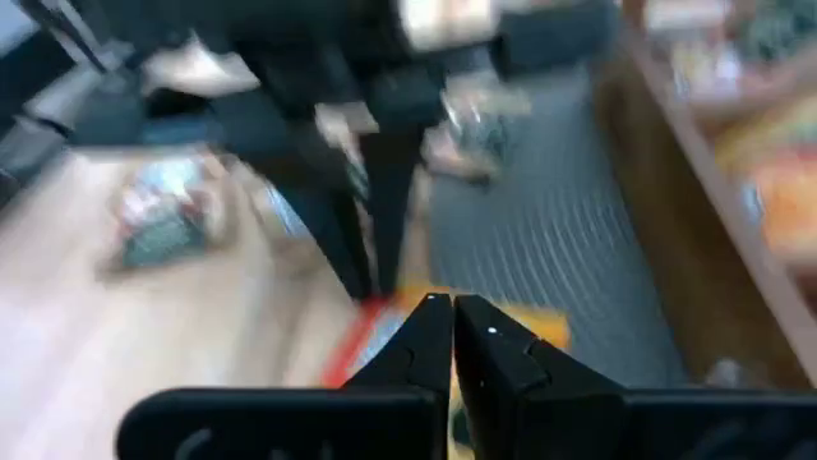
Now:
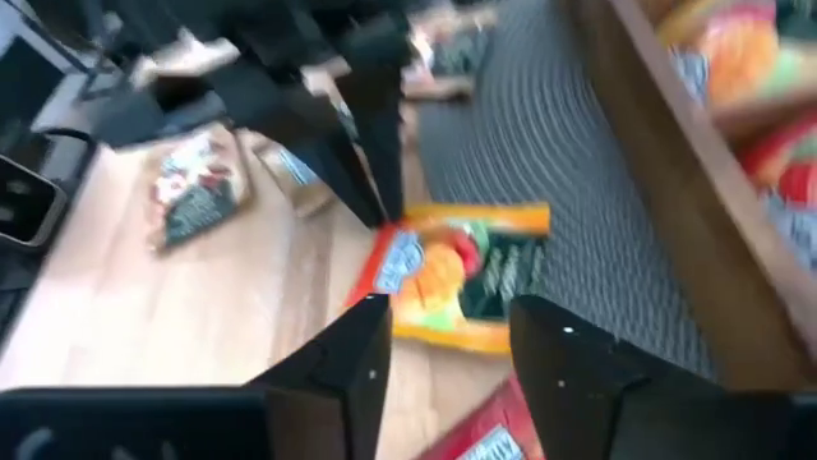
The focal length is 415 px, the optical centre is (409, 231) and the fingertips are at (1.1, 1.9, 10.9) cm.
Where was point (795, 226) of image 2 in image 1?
out of view
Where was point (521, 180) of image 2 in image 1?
[535, 280]
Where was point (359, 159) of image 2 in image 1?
[358, 217]
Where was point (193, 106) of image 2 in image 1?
[185, 122]
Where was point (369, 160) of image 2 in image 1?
[371, 223]
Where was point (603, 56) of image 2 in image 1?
[644, 171]
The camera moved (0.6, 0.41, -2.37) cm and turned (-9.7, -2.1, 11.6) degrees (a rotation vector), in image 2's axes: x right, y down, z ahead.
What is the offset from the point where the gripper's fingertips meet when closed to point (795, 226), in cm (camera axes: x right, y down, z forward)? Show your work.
In image 1: out of view, so can't triangulate
Estimated depth ≈ 11.1 cm
Right of the camera ≈ 10.5 cm
Down from the camera ≈ -0.1 cm
From the fingertips = (right, down, depth) − fingertips = (10.5, -0.1, 11.1) − (1.1, 1.9, 10.9) = (9.4, -2.0, 0.2) cm
Would the fingertips close on that exact spot? no
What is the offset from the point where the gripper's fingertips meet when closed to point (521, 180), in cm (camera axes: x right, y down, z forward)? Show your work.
In image 1: (535, 280)
Lens distortion: small
Corrected for the turn = (535, 280) rotated by (9.7, 2.1, -11.6) degrees = (552, 182)
Shift in x = 552 − 521 = 31 px
Pixels from centre = 552 − 409 = 143 px
Depth = (focal length × move right − pixels from centre × move ahead) / shift = (415 × 0.6 − 143 × (-2.37)) / 31 = (249 − (-338.91)) / 31 = 587.91 / 31 = 19.0 cm
Right of the camera = (x − centre x) × depth / focal length = (521 − 409) × 19.0 / 415 = 5.1 cm
Down from the camera = (y − centre y) × depth / focal length = (180 − 231) × 19.0 / 415 = -2.3 cm
From the fingertips = (right, down, depth) − fingertips = (5.1, -2.3, 19.0) − (1.1, 1.9, 10.9) = (4.0, -4.2, 8.1) cm
Would the fingertips close on that exact spot? no
